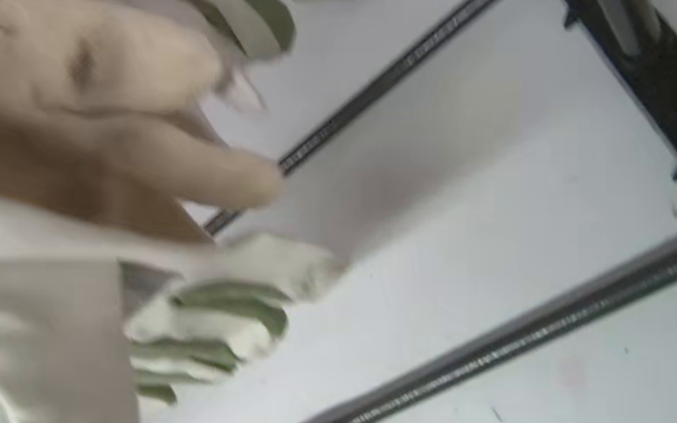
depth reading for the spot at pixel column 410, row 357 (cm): 35.4
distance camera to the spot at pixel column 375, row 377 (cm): 36.3
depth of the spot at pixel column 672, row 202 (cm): 30.4
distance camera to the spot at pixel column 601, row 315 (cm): 30.4
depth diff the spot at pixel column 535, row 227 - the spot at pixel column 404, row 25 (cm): -9.4
